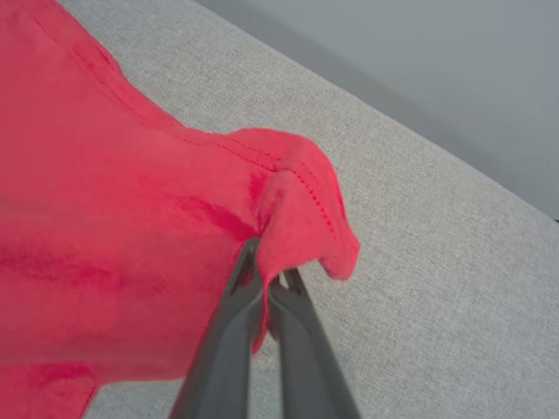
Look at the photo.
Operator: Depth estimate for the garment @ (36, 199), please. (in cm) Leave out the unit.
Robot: 16.8
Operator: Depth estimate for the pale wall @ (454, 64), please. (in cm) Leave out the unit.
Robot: 38.1
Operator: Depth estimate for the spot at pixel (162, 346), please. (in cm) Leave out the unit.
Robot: 16.6
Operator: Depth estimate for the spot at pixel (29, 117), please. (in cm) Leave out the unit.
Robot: 17.9
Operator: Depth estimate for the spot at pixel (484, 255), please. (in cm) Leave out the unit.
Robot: 24.1
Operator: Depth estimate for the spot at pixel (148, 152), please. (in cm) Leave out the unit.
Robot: 19.0
